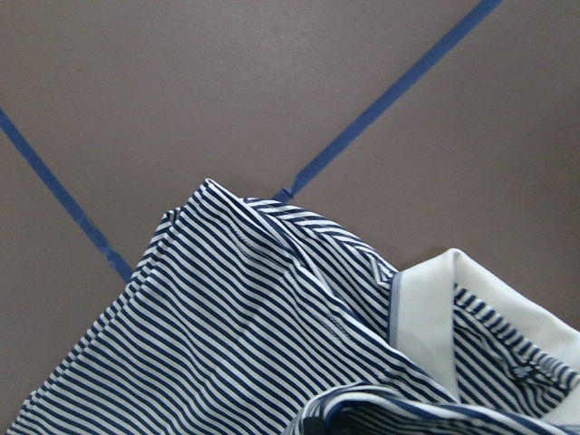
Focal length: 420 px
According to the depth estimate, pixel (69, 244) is thirty-two centimetres from the camera.
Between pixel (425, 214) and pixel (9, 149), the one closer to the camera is pixel (425, 214).
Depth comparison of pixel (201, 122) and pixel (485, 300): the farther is pixel (201, 122).
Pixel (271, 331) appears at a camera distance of twenty-eight centimetres.
